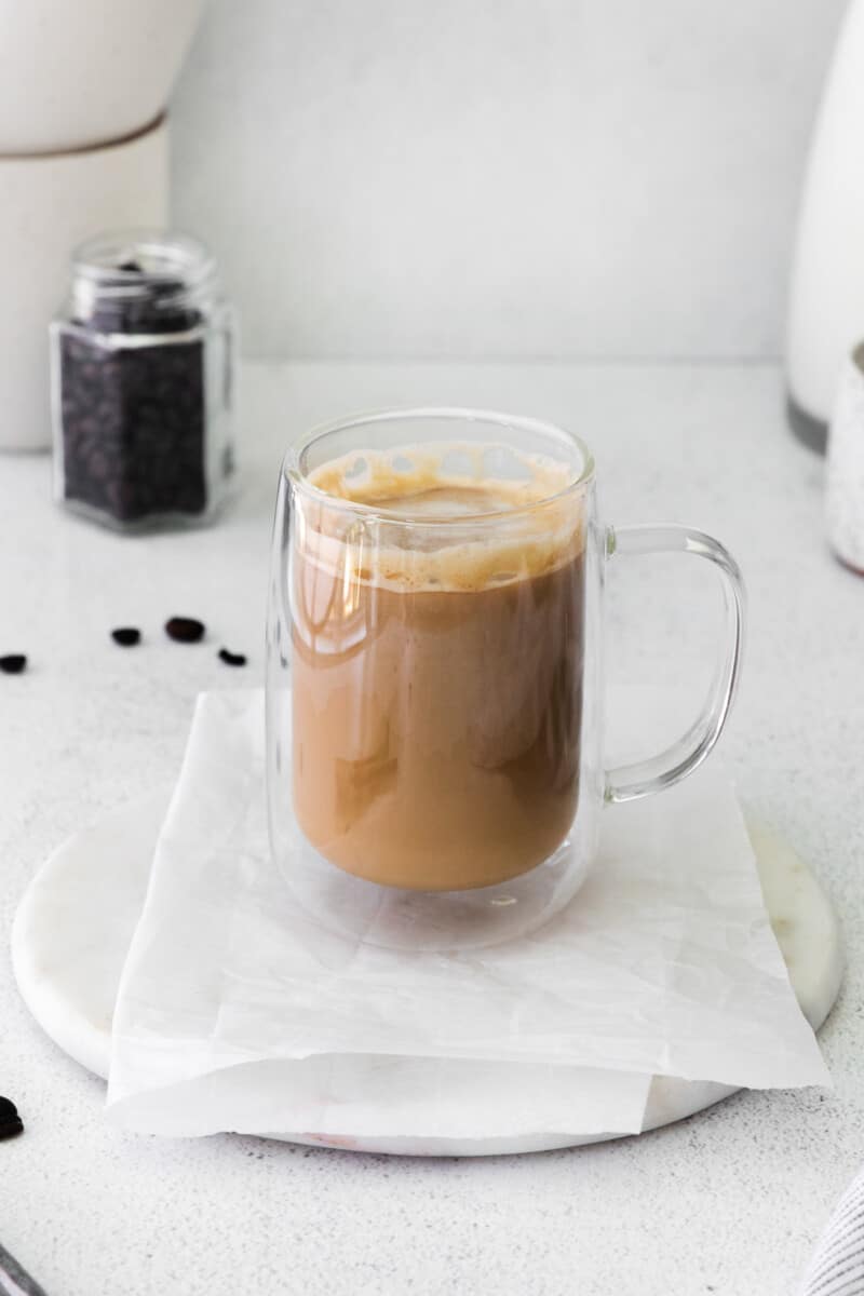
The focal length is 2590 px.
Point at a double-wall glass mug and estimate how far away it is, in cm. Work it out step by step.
Position in the image: (449, 673)
Opposite edges: (437, 945), (466, 413)
Span in the image = sqrt((466 - 437)^2 + (945 - 413)^2) = 533 px
True span ≈ 13.4 cm
Depth = focal length * true span / span in the image = 2590 * 13.4 / 533 = 65.1 cm
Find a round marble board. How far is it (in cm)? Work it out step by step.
Position in the image: (109, 908)
Opposite edges: (12, 941), (835, 993)
Span in the image = sqrt((835 - 12)^2 + (993 - 941)^2) = 825 px
True span ≈ 21.3 cm
Depth = focal length * true span / span in the image = 2590 * 21.3 / 825 = 66.9 cm
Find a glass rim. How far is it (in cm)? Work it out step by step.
Position in the image: (433, 414)
Opposite edges: (283, 466), (593, 460)
Span in the image = sqrt((593 - 283)^2 + (466 - 460)^2) = 310 px
True span ≈ 7.9 cm
Depth = focal length * true span / span in the image = 2590 * 7.9 / 310 = 66.0 cm
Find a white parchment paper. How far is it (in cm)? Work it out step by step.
Position in the image: (441, 1012)
Opposite edges: (124, 976), (787, 981)
Span in the image = sqrt((787 - 124)^2 + (981 - 976)^2) = 663 px
True span ≈ 16.2 cm
Depth = focal length * true span / span in the image = 2590 * 16.2 / 663 = 63.3 cm
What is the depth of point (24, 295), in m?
0.99
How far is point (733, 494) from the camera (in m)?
1.00
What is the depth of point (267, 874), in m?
0.68
